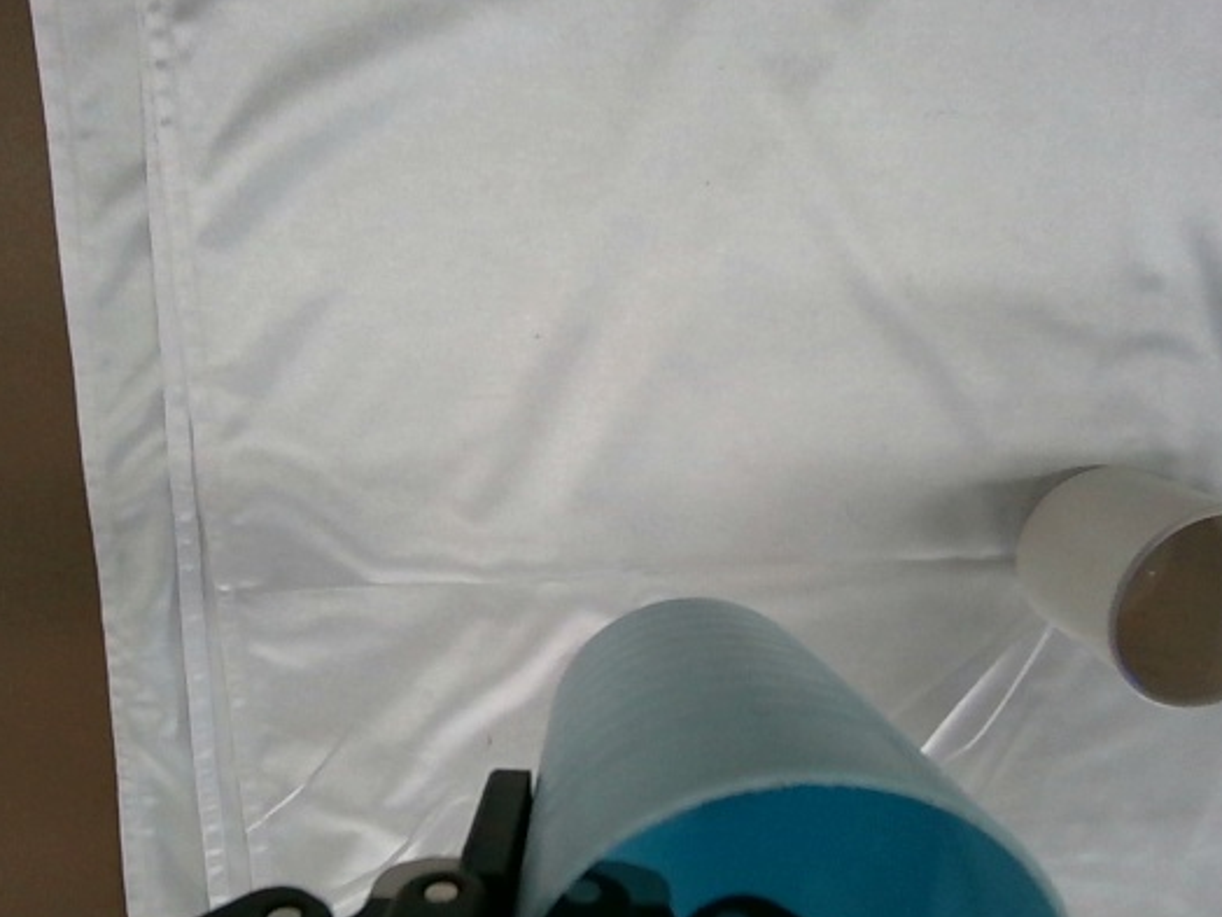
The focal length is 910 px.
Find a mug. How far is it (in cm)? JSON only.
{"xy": [1169, 603], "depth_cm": 42.0}
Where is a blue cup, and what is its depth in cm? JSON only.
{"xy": [749, 754], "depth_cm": 11.5}
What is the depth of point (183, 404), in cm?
41.7
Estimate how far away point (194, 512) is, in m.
0.43
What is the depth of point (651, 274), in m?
0.41
